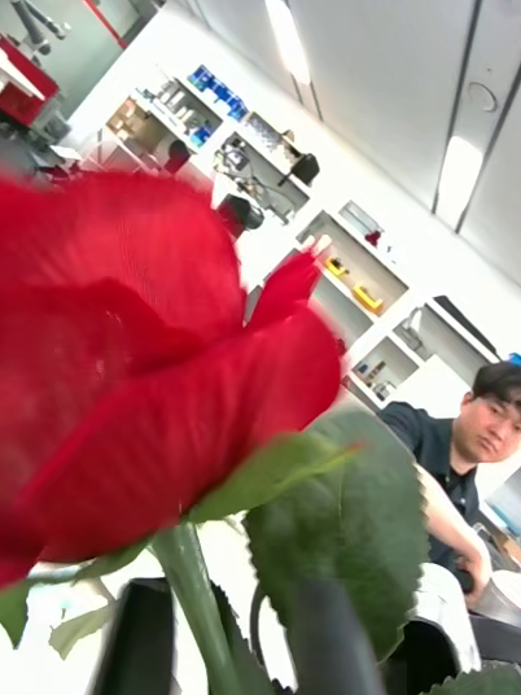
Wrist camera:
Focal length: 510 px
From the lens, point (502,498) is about 522cm away.
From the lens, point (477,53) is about 320cm away.
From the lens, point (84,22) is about 625cm away.
